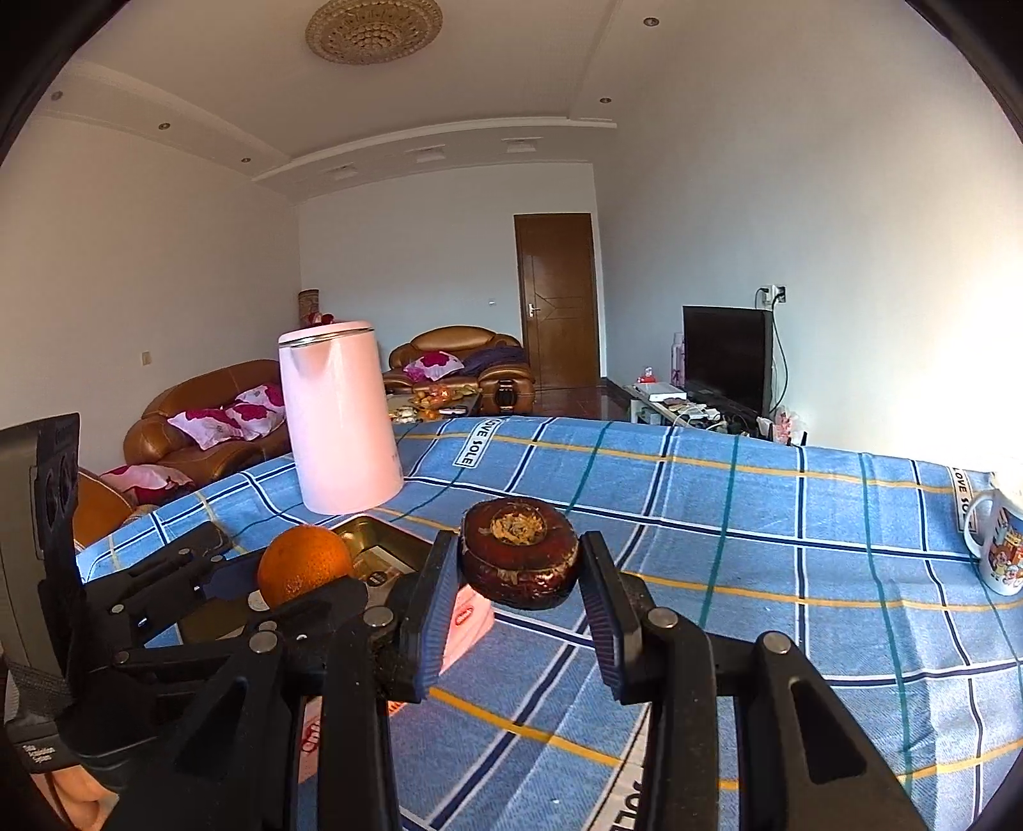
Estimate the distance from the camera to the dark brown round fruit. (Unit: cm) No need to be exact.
Roughly 11 cm.

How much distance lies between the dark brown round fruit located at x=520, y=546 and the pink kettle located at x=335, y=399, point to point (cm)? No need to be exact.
Just about 35 cm.

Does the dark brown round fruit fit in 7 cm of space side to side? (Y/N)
Y

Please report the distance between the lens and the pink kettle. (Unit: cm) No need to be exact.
Roughly 39 cm.

